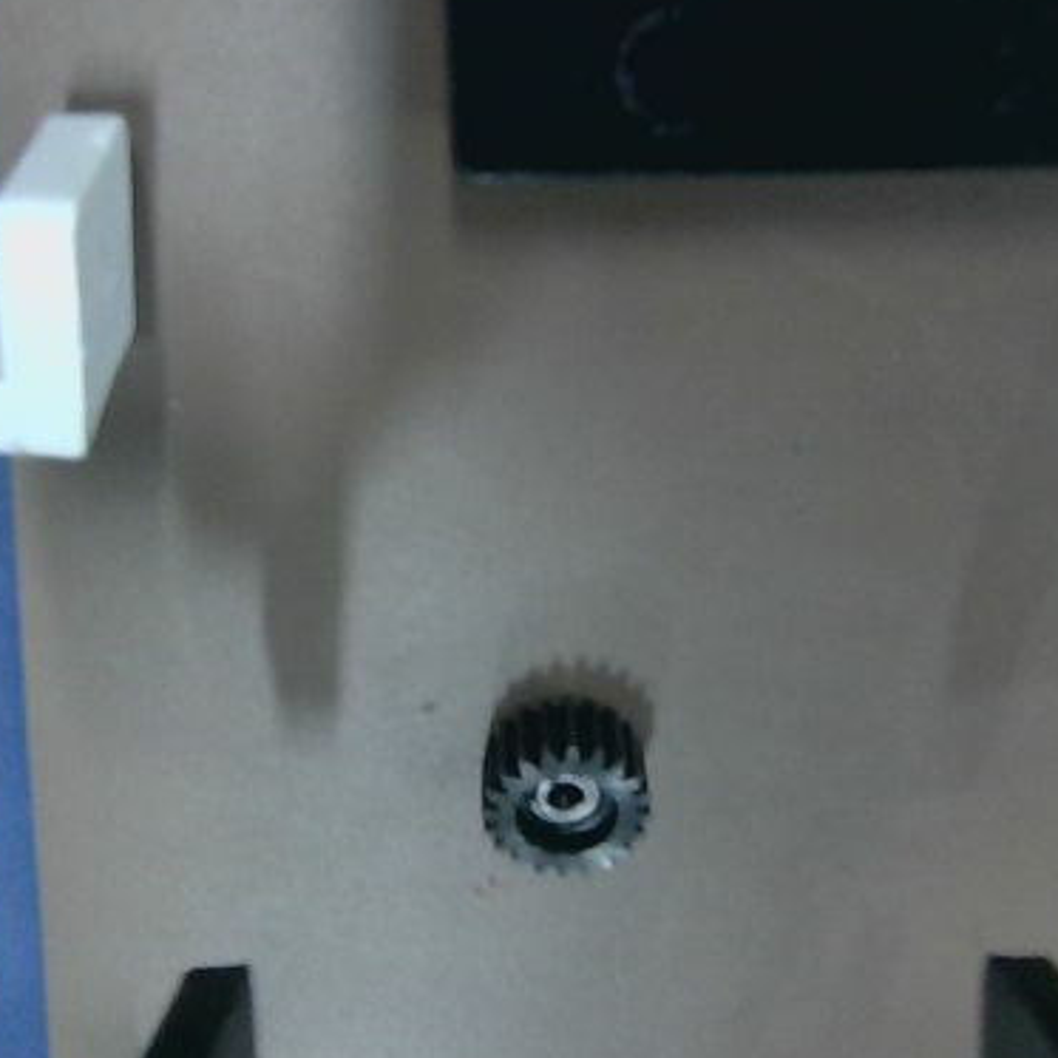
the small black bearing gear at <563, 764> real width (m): 0.023
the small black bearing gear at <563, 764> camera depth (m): 0.184
